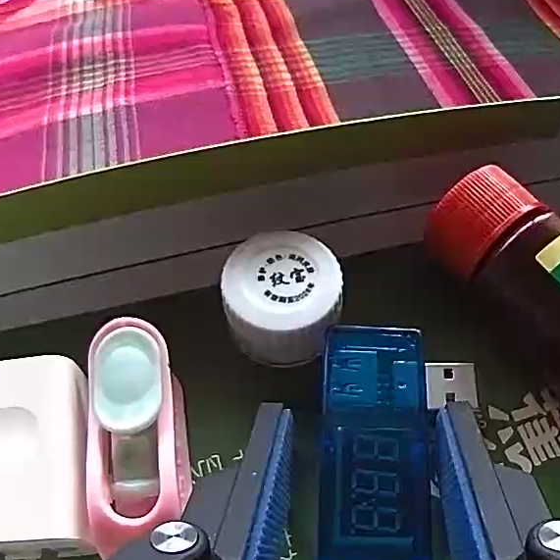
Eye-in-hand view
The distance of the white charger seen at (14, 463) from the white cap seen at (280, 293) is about 6.7 cm.
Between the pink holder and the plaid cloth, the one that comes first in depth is the pink holder.
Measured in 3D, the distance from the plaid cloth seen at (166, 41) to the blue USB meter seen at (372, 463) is 17.8 cm.
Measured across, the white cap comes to 2.6 cm.
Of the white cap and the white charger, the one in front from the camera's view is the white charger.
